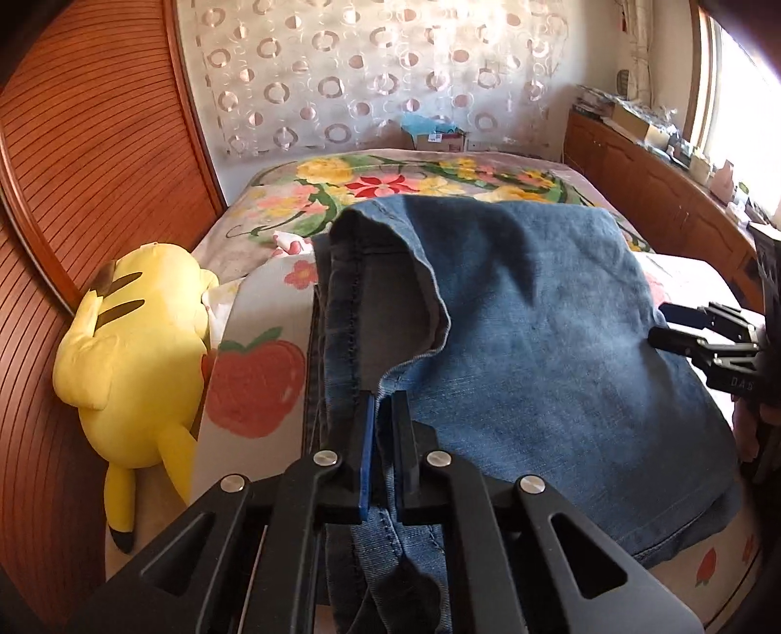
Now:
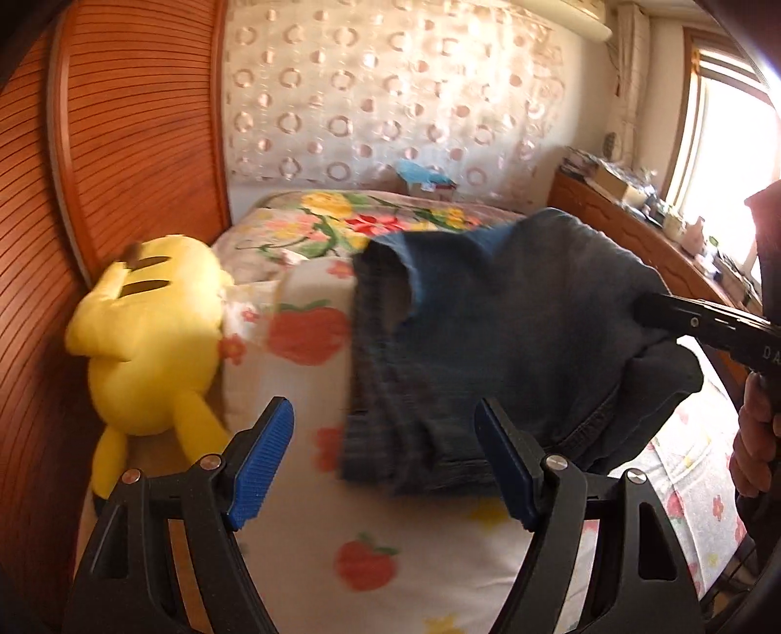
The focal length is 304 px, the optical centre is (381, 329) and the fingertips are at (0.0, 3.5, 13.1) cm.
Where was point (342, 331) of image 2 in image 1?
[296, 378]
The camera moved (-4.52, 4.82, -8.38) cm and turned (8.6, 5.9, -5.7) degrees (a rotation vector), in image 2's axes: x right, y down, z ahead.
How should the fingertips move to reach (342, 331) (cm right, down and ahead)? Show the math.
Match in image 1: (296, 378)
Lens distortion: small
Without the rotation = (296, 378) rotated by (-8.6, -5.9, 5.7) degrees = (250, 418)
Disparity in x = 250 - 342 = -92 px
Pixels from centre = 250 - 381 = -131 px
Depth = (focal length * move right - pixels from centre * move ahead) / disparity = (304 * (-4.52) - (-131) * (-8.38)) / (-92) = (-1374.08 - 1097.78) / (-92) = -2471.86 / (-92) = 26.9 cm
Right of the camera = (x - centre x) * depth / focal length = (342 - 381) * 26.9 / 304 = -3.5 cm
Down from the camera = (y - centre y) * depth / focal length = (331 - 329) * 26.9 / 304 = 0.2 cm
Offset = (right, down, depth) - fingertips = (-3.5, 0.2, 26.9) - (0.0, 3.5, 13.1) = (-3.5, -3.3, 13.8) cm
Between the fingers? no
